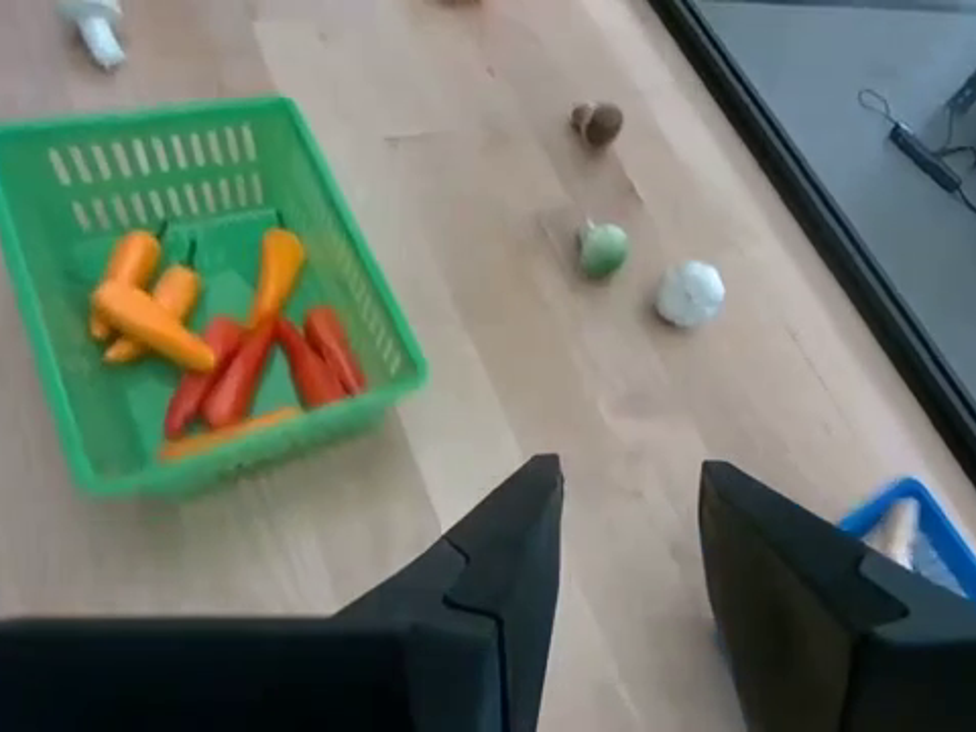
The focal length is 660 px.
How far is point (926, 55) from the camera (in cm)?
259.3
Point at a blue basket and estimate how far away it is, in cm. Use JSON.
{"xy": [948, 566], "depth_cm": 29.2}
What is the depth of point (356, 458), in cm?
27.9
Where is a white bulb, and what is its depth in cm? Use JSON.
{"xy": [690, 295], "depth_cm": 35.3}
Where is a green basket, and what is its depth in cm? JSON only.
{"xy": [208, 169], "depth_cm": 28.7}
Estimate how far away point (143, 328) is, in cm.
25.1
